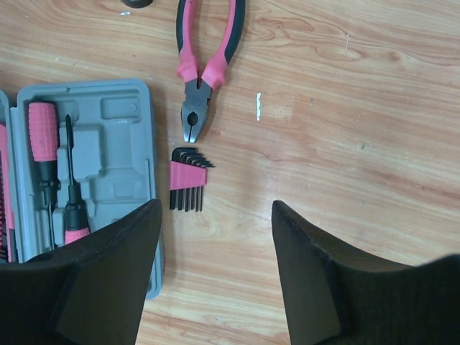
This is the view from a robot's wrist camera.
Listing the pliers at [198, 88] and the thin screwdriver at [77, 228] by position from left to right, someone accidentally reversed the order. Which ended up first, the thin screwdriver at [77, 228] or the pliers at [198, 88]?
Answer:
The pliers
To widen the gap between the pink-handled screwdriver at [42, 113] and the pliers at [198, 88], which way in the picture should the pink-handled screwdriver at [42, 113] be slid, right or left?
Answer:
Left
